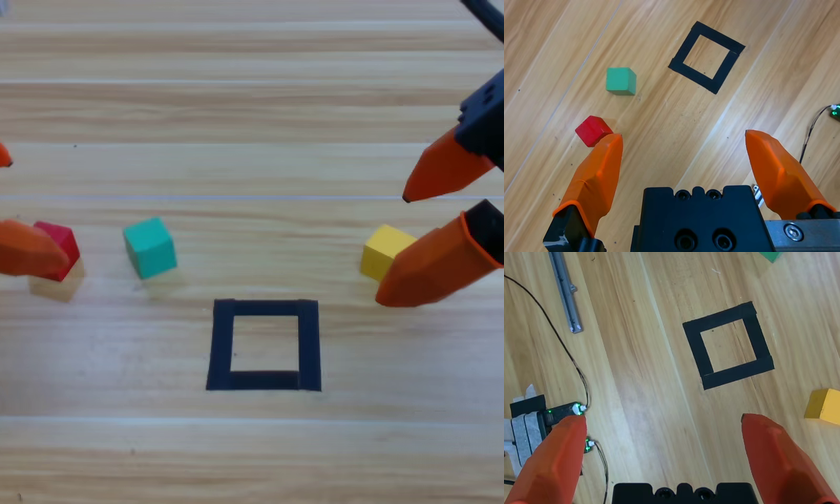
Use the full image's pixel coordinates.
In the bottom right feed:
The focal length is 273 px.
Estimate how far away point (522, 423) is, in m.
0.395
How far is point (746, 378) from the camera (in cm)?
38.2
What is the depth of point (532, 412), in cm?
40.1
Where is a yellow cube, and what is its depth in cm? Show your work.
Pixel: (831, 407)
Opposite edges: (828, 422), (835, 389)
Span in pixels = √((835 - 828)² + (422 - 389)²) = 34 px
Physical span ≈ 4.1 cm
Depth = focal length × physical span / span in pixels = 273 × 4.1 / 34 = 32.9 cm
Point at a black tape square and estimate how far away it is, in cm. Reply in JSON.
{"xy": [728, 344], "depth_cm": 38.6}
